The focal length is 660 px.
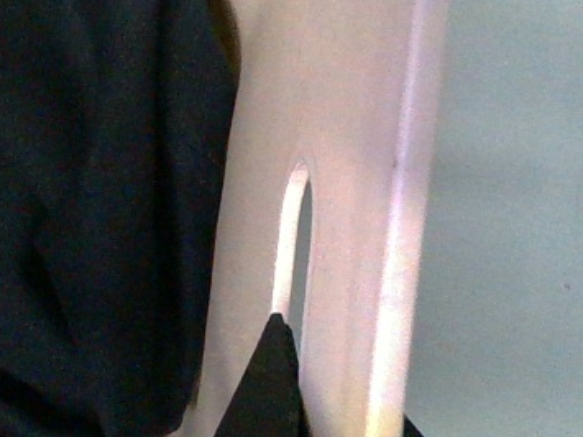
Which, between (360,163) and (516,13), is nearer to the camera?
(360,163)

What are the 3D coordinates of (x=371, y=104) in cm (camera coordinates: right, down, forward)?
(0.9, -1.3, 7.3)

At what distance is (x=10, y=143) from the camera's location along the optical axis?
0.621ft

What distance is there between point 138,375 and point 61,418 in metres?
0.031

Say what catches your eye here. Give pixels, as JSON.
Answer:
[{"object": "slot handle", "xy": [296, 243]}]

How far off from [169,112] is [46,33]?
0.156ft

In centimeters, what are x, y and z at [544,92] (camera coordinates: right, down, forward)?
(12.2, -6.2, 32.8)

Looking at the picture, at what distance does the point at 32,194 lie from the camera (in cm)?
19.6

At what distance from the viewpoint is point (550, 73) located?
1.077ft

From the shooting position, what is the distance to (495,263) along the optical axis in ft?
1.063

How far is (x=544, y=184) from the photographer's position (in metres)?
0.328

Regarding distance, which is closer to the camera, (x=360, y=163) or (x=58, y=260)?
(x=360, y=163)

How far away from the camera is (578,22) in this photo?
1.085ft

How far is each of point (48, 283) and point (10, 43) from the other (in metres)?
0.075

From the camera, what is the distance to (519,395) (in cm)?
32.8

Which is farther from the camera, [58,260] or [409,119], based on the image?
[58,260]

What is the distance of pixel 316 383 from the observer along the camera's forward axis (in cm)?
8.0

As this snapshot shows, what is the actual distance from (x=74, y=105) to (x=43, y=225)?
0.039 meters
